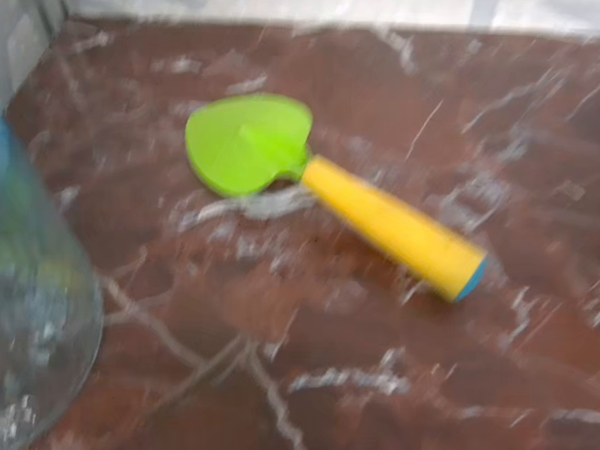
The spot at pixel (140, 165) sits 0.301 metres from the camera.
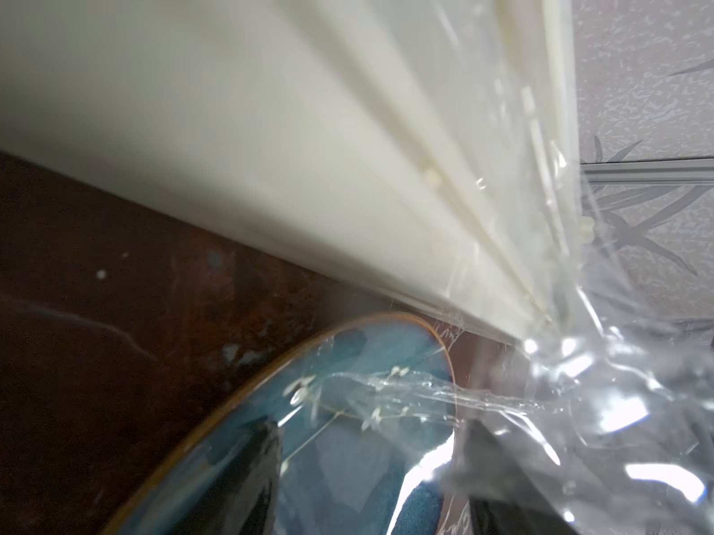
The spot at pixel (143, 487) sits 0.089 metres from the camera.
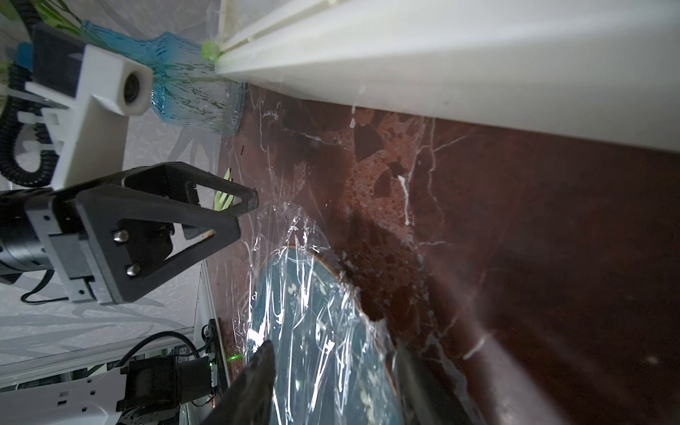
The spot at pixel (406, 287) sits 0.131 metres from the camera.
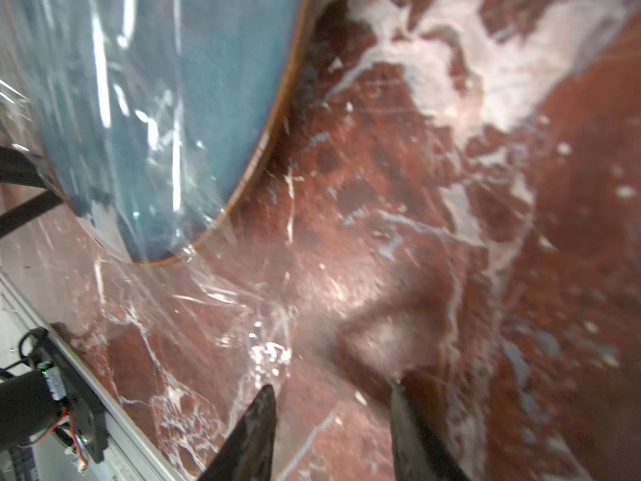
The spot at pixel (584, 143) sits 0.060 metres from the camera.
